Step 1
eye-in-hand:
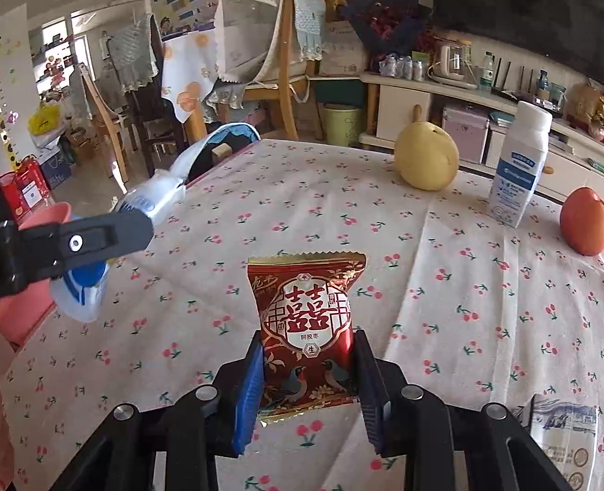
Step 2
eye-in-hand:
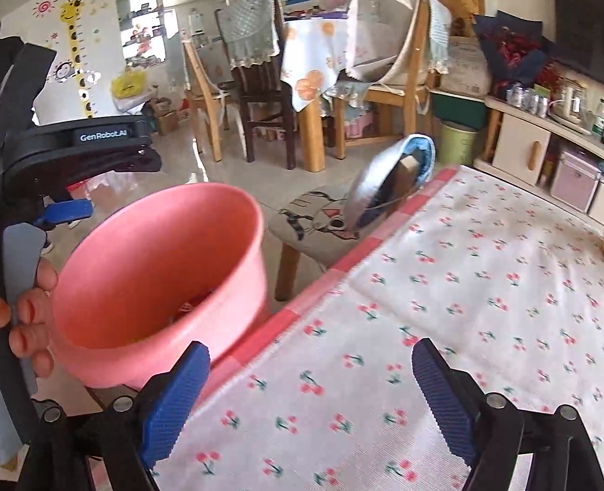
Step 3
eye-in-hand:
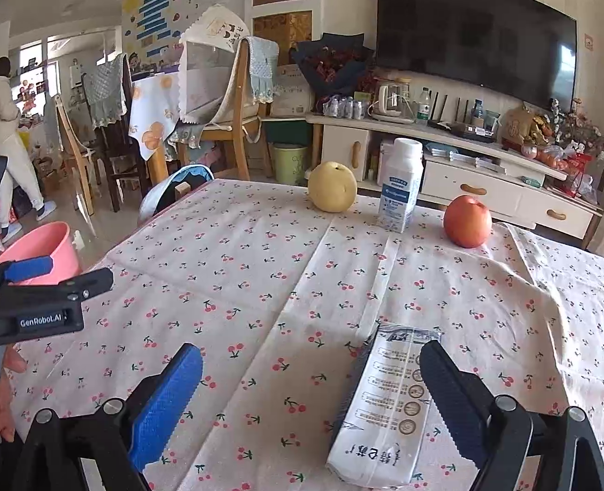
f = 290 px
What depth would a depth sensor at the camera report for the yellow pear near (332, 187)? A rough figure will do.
Approximately 17 inches.
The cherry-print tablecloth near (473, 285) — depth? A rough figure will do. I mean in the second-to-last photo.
Approximately 8 inches.
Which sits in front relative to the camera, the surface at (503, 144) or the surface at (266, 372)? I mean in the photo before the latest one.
The surface at (266, 372).
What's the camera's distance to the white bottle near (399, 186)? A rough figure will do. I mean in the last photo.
Approximately 15 inches.
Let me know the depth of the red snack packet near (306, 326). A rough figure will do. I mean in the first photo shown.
Approximately 4 inches.
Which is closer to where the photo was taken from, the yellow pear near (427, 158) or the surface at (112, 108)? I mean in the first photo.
The yellow pear near (427, 158).
